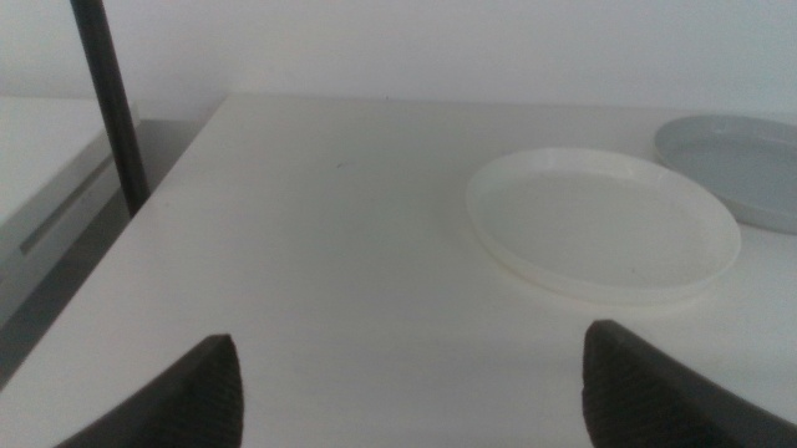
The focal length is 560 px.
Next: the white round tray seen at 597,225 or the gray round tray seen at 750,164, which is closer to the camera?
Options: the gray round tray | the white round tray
the white round tray
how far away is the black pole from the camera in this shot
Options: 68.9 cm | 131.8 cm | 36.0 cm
36.0 cm
